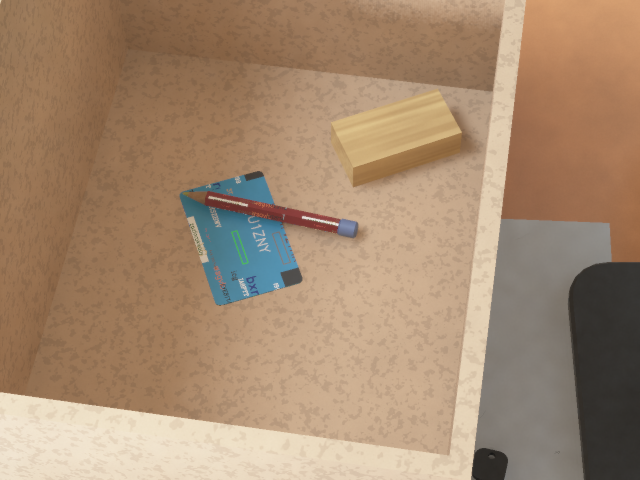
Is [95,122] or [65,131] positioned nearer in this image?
[65,131]

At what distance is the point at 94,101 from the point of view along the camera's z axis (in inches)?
36.43

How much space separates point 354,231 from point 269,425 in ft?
0.438

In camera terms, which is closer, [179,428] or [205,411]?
[179,428]

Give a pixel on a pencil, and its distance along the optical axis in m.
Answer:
(276, 213), 0.909 m

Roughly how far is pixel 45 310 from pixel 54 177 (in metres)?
0.079

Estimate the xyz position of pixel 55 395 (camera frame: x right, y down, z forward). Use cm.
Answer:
(-15.0, 8.8, 85.4)

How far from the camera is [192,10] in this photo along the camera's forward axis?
3.118ft

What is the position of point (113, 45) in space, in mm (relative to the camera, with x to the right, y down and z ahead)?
(-131, -123, 954)

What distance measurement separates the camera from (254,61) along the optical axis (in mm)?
983

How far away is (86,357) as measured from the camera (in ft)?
2.845

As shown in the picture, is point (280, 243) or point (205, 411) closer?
point (205, 411)

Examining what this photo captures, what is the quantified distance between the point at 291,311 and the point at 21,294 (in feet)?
0.520

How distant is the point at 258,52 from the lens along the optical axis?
975 millimetres

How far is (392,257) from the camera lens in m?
0.902

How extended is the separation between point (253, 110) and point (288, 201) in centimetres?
7.5

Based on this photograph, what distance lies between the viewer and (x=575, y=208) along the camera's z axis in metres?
0.924

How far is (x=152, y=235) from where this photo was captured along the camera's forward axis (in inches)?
35.92
